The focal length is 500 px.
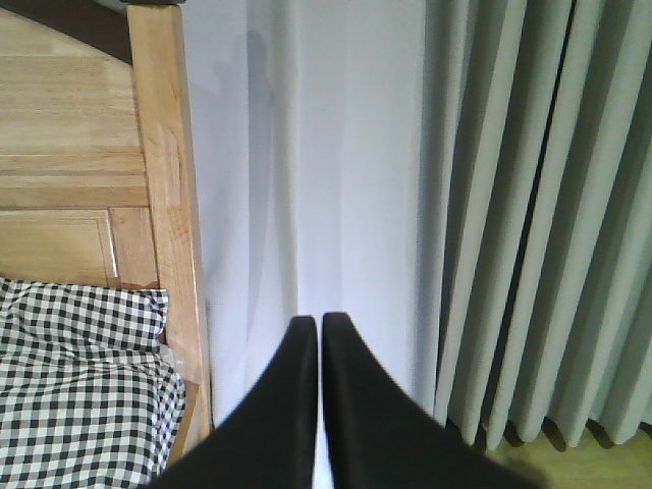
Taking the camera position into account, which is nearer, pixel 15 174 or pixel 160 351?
pixel 15 174

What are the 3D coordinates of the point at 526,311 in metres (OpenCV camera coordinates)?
(0.464, 0.196, 1.120)

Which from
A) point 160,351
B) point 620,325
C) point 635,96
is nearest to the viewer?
point 160,351

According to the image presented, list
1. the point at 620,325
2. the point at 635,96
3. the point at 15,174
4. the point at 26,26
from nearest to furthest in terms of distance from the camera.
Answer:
1. the point at 26,26
2. the point at 15,174
3. the point at 635,96
4. the point at 620,325

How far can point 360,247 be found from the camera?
941mm

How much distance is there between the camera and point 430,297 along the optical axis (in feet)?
3.57

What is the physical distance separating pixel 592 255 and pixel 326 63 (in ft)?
2.54

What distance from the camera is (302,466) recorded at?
63 mm

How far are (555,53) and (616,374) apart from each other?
834 mm

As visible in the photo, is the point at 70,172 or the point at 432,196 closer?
the point at 70,172

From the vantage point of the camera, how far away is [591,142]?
101.0 centimetres

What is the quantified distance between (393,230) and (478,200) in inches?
8.42

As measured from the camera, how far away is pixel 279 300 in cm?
94.7

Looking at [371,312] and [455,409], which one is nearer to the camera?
[371,312]

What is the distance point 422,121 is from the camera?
3.028 feet

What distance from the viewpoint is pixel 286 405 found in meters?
0.08

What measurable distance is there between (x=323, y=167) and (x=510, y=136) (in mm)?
407

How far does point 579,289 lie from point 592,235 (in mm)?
133

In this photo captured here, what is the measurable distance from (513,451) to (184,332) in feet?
3.07

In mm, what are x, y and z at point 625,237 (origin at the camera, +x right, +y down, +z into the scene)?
(653, 33, 1077)

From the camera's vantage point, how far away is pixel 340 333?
106 millimetres

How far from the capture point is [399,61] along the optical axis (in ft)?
2.77

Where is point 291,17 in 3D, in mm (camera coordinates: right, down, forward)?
(-36, -313, 777)
